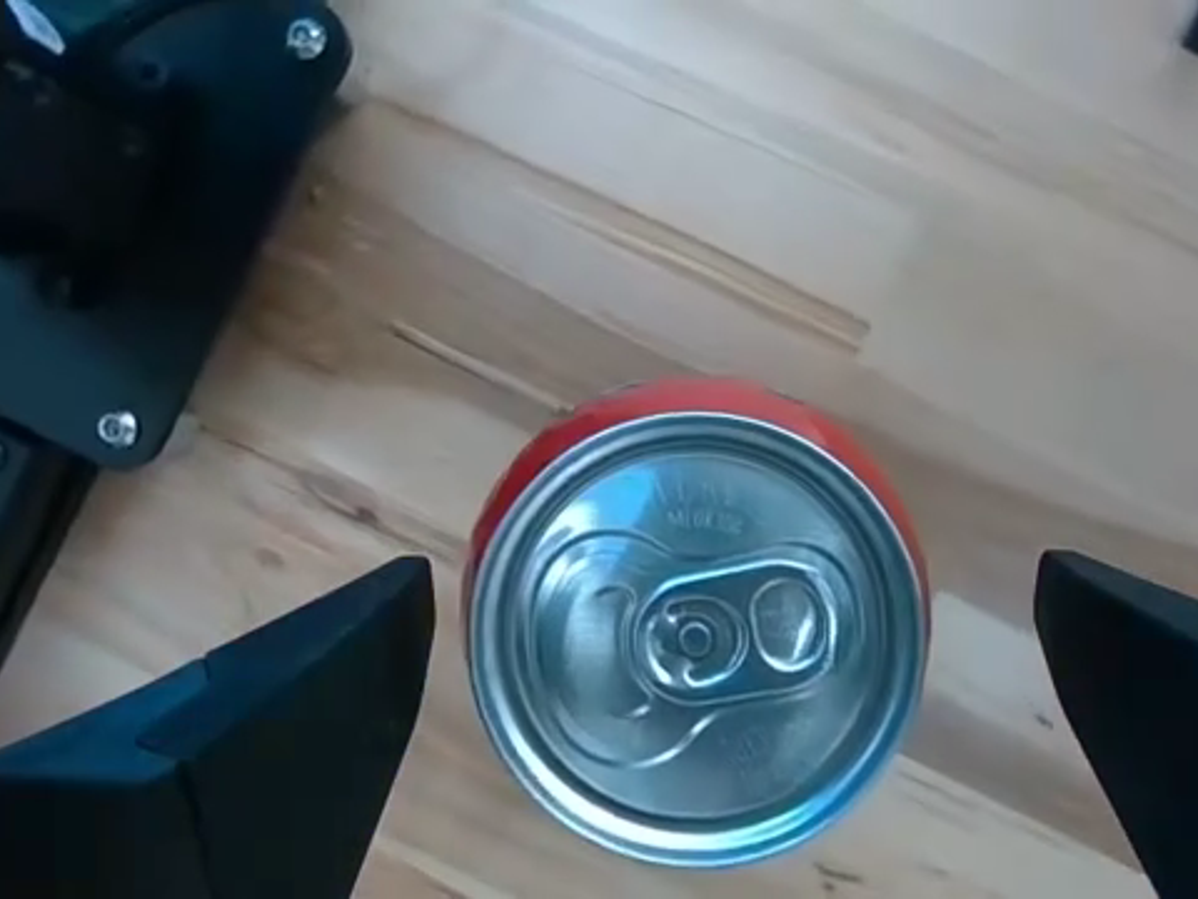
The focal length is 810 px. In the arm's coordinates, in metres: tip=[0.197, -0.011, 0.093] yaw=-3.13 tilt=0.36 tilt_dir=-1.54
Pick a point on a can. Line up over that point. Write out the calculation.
Can: at (695, 603)
Spot straight below the gripper: (733, 597)
Gap right in the image ≈ -0.005 m
Gap up in the image ≈ -0.001 m
Image right, in the arm's axes = (cos(yaw), sin(yaw)) = (cos(-3.13), sin(-3.13)) = (-1.000, -0.012)
Image up, in the arm's axes = (-sin(yaw), cos(yaw)) = (0.012, -1.000)
Move = gap right × image right + gap up × image up = -0.005 × (-1.000, -0.012) + (-0.001) × (0.012, -1.000) = (0.005, 0.001) m
New position = tip + move = (0.197, -0.011) + (0.005, 0.001) = (0.202, -0.010) m
Distance to move = √(0.005² + 0.001²) = 0.005 m
Lined up before moving (within 0.02 m)? 0.005 < 0.02, so yes
